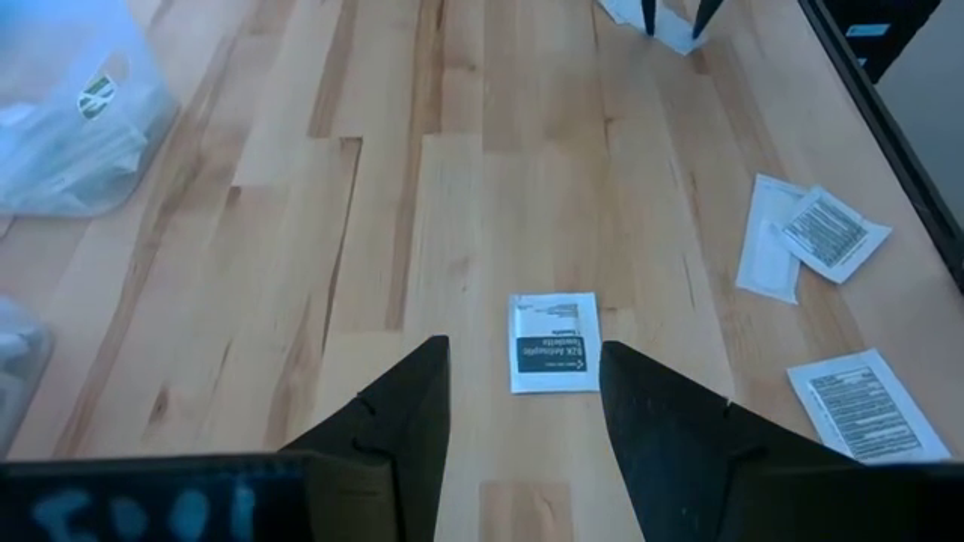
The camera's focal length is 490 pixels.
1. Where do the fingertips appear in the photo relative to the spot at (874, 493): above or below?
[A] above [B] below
A
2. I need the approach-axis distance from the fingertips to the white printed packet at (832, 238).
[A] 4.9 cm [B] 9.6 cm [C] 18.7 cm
C
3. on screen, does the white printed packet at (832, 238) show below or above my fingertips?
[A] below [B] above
B
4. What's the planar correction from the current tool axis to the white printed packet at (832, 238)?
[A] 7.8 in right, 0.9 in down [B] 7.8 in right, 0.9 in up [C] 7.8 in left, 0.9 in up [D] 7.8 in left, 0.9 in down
A
